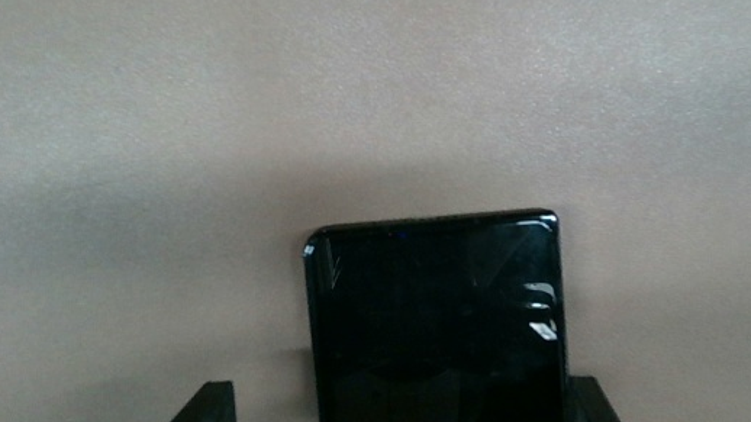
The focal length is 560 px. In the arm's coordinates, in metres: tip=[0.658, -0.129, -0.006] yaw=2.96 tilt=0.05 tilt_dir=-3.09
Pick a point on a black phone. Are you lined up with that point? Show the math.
Black phone: at (438, 367)
Spot straight below the gripper: (404, 389)
Gap right in the picture ~ 0.010 m
Gap up in the picture ~ 0.010 m
Picture right, in the arm's axes = (cos(yaw), sin(yaw)) = (cos(2.96), sin(2.96)) = (-0.984, 0.181)
Picture up, in the arm's axes = (-sin(yaw), cos(yaw)) = (-0.181, -0.984)
Move = gap right * picture right + gap up * picture up = 0.010 * (-0.984, 0.181) + 0.010 * (-0.181, -0.984) = (-0.012, -0.008) m
Target = tip + move = (0.658, -0.129) + (-0.012, -0.008) = (0.646, -0.137) m
Distance to move = sqrt((-0.012)**2 + (-0.008)**2) = 0.014 m
Lined up (within 0.02 m)? 0.014 < 0.02, so yes
